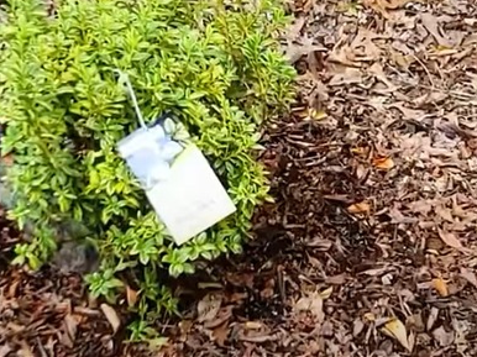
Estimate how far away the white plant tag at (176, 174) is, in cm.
172.3
